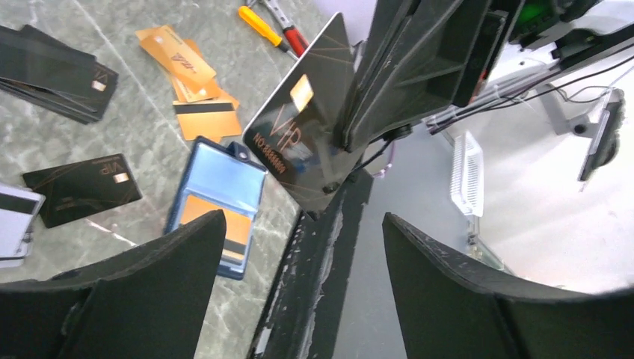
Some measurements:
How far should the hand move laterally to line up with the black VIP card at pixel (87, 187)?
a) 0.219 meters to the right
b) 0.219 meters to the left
b
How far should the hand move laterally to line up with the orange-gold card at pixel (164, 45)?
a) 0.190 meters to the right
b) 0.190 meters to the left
b
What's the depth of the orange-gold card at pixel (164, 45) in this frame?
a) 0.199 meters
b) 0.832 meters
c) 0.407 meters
c
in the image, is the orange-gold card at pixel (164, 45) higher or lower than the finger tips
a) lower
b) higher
b
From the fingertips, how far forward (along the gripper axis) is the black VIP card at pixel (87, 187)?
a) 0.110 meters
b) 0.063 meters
a
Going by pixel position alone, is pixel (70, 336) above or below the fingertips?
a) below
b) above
a
